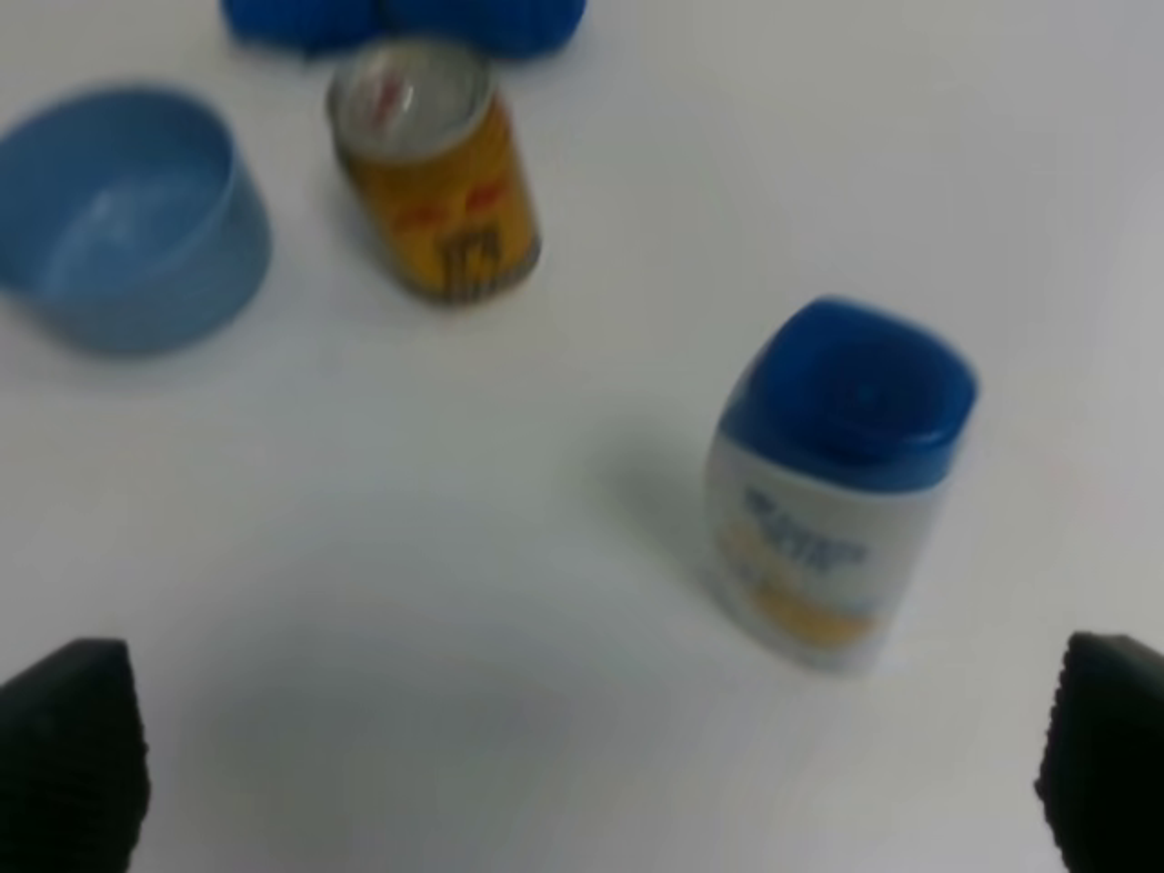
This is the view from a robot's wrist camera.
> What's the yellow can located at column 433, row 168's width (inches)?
about 2.4in
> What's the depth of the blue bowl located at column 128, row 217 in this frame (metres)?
about 0.491m
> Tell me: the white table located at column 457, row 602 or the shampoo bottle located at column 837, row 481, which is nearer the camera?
the shampoo bottle
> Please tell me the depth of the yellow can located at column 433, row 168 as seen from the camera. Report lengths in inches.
about 15.2in
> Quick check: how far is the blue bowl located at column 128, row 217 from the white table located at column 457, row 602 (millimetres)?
about 242mm
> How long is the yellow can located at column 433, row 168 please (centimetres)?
about 10.0cm
